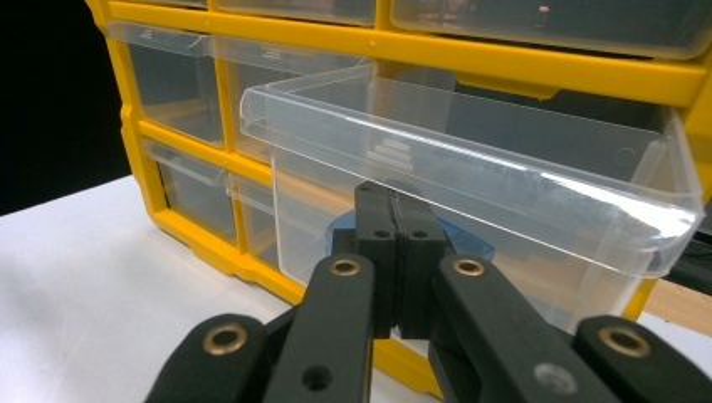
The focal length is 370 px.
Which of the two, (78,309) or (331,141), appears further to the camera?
(78,309)

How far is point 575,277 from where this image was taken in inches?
3.50

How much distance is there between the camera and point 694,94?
116 mm

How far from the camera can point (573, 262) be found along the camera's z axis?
0.088m

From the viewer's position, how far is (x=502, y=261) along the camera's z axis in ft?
0.328

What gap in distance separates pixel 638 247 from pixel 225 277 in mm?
316

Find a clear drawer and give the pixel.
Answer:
(469, 177)

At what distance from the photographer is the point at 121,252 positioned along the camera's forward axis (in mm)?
348

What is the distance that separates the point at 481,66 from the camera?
0.484 ft

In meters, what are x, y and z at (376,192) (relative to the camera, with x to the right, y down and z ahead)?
(0.006, -0.003, 0.109)

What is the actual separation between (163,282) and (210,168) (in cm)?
11.7

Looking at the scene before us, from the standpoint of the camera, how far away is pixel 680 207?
65 mm

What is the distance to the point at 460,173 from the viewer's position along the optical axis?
85 millimetres

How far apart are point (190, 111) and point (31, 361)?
0.204 meters

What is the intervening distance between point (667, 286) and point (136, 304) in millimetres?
506

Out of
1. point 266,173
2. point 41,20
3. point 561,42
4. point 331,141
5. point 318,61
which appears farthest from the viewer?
point 41,20

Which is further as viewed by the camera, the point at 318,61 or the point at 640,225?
the point at 318,61

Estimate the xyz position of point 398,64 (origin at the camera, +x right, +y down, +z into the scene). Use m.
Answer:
(0.021, -0.065, 0.173)
